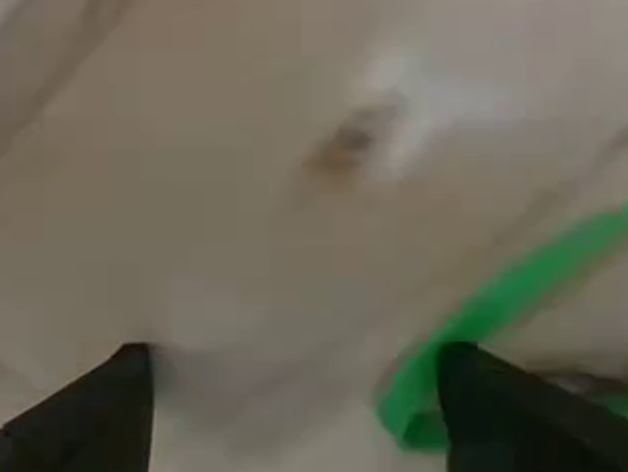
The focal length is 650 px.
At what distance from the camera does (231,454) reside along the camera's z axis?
0.114m

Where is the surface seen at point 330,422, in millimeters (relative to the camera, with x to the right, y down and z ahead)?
(3, 33, 114)

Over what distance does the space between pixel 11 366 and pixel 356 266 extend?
0.060 meters

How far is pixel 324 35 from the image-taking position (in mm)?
92

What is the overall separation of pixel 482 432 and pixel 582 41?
57 millimetres

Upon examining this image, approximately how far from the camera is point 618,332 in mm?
114

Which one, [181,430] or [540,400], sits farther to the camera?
[181,430]

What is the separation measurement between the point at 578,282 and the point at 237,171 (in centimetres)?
5.8

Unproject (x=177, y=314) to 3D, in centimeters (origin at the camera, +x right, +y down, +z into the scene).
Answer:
(-2.2, 1.3, 10.4)

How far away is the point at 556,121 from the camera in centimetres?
10.0

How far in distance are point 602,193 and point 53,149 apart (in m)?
0.083

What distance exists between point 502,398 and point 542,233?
30 millimetres

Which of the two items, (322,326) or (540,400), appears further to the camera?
(322,326)

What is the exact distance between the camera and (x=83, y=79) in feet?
0.294

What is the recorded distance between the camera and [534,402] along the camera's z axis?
85 mm

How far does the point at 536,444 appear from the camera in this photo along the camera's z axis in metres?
0.080

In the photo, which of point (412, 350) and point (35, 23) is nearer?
point (35, 23)

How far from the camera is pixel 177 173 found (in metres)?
0.096

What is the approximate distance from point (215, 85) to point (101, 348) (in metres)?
0.047

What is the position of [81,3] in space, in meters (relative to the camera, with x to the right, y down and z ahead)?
(-0.032, -0.032, 0.086)

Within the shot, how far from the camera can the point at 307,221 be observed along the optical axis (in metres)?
0.101
